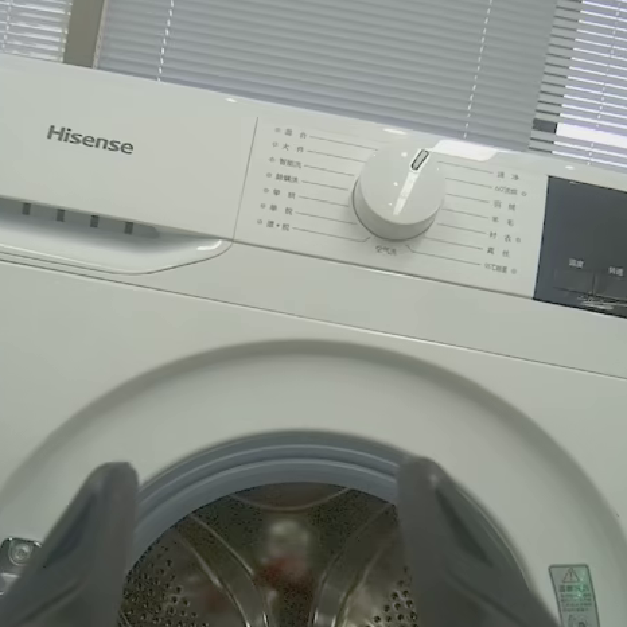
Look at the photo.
> What's the actual width across the white dial? Use m.
0.056 meters
> Estimate the camera's range to the white dial. Use m.
0.399 meters
> Could you estimate how far the drum is from the camera? Use m.
0.788 meters
